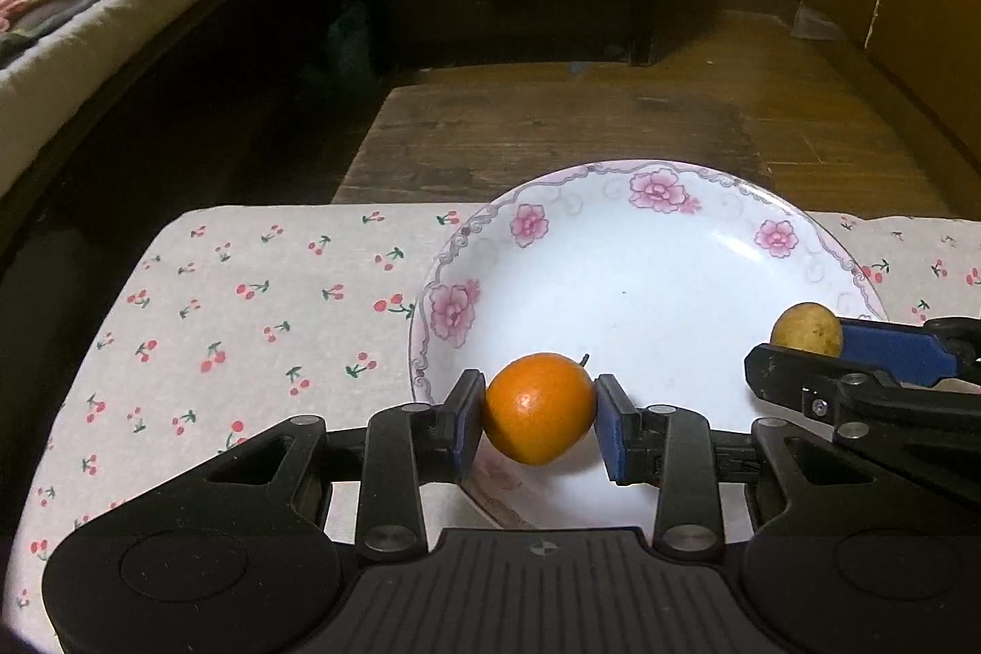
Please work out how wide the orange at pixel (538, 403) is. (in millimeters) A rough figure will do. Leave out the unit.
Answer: 34
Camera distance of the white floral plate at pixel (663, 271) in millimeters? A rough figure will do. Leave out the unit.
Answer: 226
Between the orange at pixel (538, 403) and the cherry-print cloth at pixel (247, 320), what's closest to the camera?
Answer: orange
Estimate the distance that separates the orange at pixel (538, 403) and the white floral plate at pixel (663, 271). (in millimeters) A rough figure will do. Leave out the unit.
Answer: 112
